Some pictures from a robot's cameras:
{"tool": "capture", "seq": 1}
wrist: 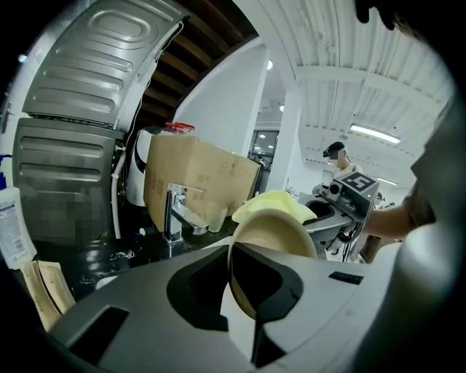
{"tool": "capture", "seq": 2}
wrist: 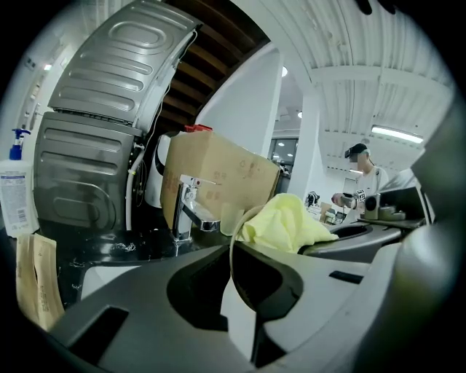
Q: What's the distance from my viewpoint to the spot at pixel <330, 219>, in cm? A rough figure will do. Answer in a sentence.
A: Measured from the camera, the spot at pixel <330, 219> is 317 centimeters away.
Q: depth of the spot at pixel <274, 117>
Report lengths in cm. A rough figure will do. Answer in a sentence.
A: The distance between the lens and the spot at pixel <274, 117> is 86 centimeters.
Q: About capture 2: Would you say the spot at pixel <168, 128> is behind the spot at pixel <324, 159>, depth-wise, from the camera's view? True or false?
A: false
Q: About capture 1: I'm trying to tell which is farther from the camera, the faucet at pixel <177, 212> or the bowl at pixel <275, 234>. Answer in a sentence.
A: Of the faucet at pixel <177, 212> and the bowl at pixel <275, 234>, the one sitting further away is the faucet.
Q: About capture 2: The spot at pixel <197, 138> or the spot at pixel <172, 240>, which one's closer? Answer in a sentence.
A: Of the spot at pixel <172, 240> and the spot at pixel <197, 138>, the one in front from the camera's view is the spot at pixel <172, 240>.
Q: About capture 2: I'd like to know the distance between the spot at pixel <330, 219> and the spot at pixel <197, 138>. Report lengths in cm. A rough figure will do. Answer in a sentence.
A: The distance of the spot at pixel <330, 219> from the spot at pixel <197, 138> is about 488 centimeters.
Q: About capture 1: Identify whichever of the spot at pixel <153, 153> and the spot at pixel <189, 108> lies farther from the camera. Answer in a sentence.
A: Between the spot at pixel <153, 153> and the spot at pixel <189, 108>, the greater distance from the camera belongs to the spot at pixel <189, 108>.
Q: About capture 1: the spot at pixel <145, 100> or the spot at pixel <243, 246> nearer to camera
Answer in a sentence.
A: Comparing the spot at pixel <145, 100> and the spot at pixel <243, 246>, the smaller distance from the camera belongs to the spot at pixel <243, 246>.
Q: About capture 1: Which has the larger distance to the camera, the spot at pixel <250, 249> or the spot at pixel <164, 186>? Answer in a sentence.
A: Comparing the spot at pixel <250, 249> with the spot at pixel <164, 186>, the object at greater depth is the spot at pixel <164, 186>.
